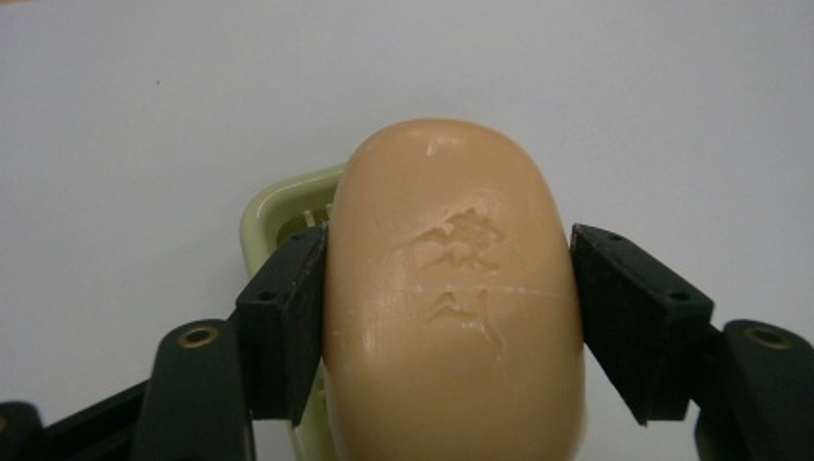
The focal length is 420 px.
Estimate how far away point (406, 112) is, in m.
0.216
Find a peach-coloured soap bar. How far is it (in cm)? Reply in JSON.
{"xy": [455, 381], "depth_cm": 7.4}
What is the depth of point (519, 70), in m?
0.237
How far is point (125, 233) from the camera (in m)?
0.174
